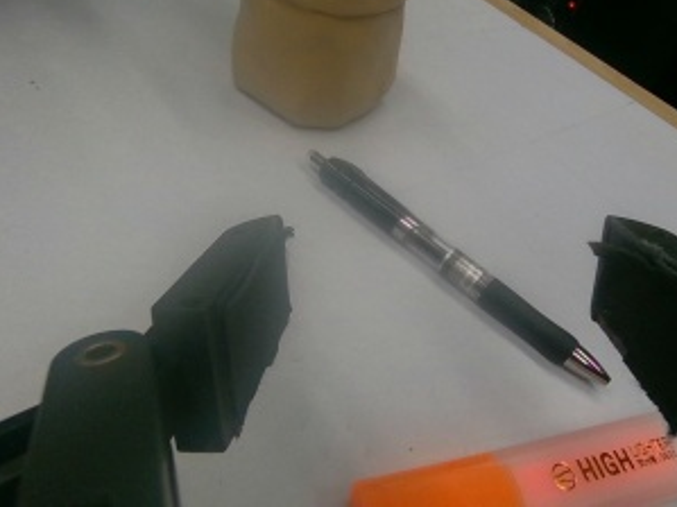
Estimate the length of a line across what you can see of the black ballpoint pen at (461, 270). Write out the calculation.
Real size ≈ 14.8 cm
Edge pixels: (311, 152), (604, 383)
Apparent size = √((604 - 311)² + (383 - 152)²) = 373 px
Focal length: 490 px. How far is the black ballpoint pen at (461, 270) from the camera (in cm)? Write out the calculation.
Depth = focal length · real size / apparent size = 490 · 14.8 / 373 = 19.4 cm
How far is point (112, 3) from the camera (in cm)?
26.7
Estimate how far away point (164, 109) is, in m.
0.219
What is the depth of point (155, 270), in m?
0.161
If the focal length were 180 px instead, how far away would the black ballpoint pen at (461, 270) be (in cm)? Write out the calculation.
Depth = focal length · real size / apparent size = 180 · 14.8 / 373 = 7.1 cm
